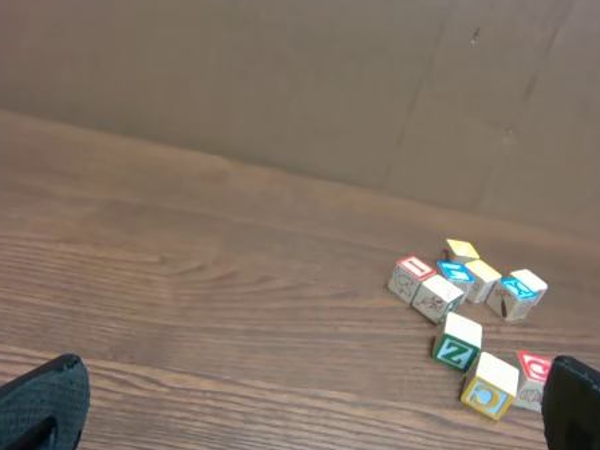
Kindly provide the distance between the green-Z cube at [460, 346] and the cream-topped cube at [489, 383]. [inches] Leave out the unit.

1.6

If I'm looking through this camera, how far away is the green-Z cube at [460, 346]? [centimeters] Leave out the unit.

34.2

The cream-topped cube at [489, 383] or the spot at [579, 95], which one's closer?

cream-topped cube at [489, 383]

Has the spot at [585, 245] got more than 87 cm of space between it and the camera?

no

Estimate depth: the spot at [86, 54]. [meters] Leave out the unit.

0.558

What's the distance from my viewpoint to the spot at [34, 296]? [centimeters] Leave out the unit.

31.6

